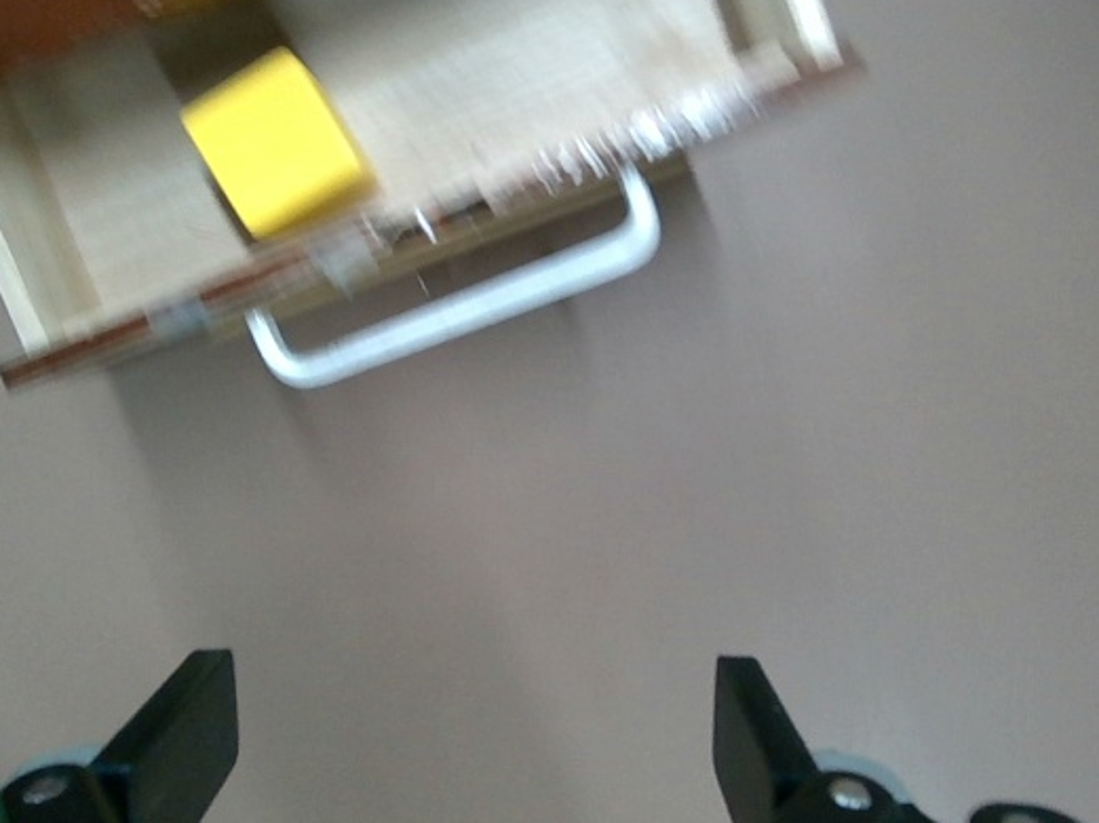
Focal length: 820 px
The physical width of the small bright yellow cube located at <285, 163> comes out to 2.0 inches.
